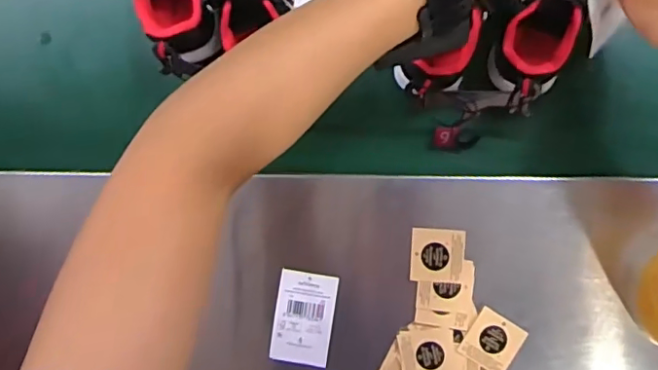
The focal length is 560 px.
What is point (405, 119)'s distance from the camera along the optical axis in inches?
19.26

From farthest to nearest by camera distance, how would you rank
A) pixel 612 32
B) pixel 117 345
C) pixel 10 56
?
pixel 10 56
pixel 612 32
pixel 117 345

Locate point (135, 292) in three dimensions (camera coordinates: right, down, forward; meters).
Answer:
(-0.083, 0.047, 0.246)

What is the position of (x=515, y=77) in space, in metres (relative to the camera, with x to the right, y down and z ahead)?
(0.146, -0.084, 0.431)

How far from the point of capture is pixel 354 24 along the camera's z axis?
11.93 inches

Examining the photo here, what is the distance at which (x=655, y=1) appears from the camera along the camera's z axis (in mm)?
344

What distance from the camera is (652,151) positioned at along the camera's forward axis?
0.47 m

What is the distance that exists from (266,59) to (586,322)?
1.762ft

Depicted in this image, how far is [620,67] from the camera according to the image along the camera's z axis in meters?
0.46

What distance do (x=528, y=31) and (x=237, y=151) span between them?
0.28 m

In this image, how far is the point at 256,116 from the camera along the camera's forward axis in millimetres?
287

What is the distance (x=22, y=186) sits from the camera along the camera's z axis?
0.72 m

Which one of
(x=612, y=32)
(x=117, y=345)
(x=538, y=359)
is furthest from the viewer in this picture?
(x=538, y=359)

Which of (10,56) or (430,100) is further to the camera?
(10,56)

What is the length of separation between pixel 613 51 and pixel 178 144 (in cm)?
37.3

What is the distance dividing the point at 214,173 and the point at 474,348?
0.956ft

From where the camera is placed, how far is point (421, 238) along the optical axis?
1.534 ft

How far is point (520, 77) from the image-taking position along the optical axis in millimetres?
421

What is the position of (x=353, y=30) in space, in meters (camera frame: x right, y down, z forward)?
(0.014, -0.084, 0.303)

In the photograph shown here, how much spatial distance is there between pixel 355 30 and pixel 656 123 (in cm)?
30.9

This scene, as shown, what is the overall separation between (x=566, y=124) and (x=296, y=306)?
28.6 cm

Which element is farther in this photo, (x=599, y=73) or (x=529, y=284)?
(x=529, y=284)

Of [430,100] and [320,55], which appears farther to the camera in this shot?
[430,100]
